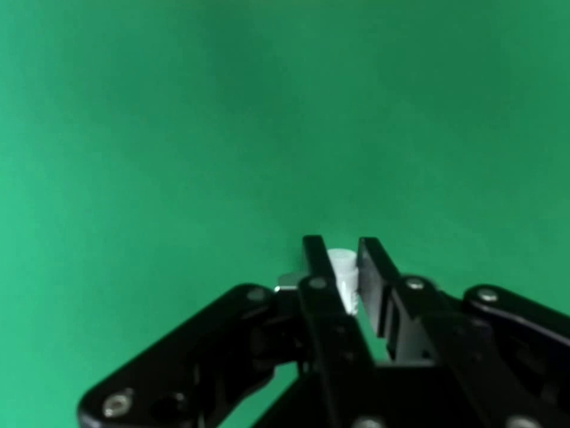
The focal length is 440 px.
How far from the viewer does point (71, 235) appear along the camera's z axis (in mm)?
202

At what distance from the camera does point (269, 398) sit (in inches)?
8.32

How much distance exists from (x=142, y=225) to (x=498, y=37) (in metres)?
0.19

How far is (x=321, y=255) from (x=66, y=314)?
0.433 feet

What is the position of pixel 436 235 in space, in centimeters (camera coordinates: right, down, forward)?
(7.3, 1.0, 21.5)

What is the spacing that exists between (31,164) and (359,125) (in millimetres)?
156

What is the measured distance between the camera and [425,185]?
214 mm

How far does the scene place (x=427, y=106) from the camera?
0.699 feet

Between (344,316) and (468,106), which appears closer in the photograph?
(344,316)

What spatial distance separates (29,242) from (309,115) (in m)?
0.14

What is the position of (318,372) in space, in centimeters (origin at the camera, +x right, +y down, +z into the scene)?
(0.7, 3.1, 8.7)

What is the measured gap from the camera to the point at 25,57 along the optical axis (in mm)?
198

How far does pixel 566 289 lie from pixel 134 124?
224 millimetres

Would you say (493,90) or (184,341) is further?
(493,90)

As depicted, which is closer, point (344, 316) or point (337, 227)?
point (344, 316)

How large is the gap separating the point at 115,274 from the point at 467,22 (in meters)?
0.21

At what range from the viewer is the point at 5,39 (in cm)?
19.7

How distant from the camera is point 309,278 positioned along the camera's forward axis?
13.2 centimetres

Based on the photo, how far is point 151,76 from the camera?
203mm

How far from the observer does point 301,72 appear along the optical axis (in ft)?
0.68

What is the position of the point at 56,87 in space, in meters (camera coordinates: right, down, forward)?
(-0.107, -0.059, 0.199)
